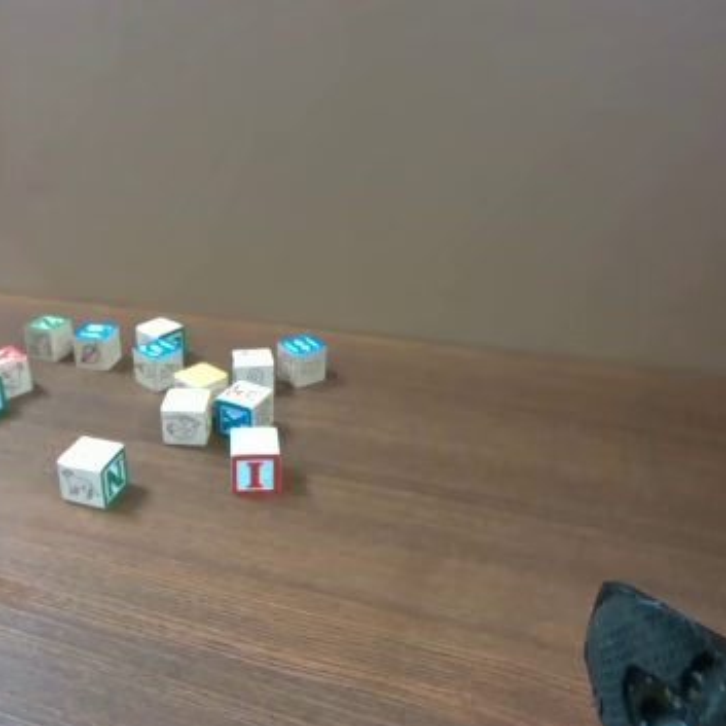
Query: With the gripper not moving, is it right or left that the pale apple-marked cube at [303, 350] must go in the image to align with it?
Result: left
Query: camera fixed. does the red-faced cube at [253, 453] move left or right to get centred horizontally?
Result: right
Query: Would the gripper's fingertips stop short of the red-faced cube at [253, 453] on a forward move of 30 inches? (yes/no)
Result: no
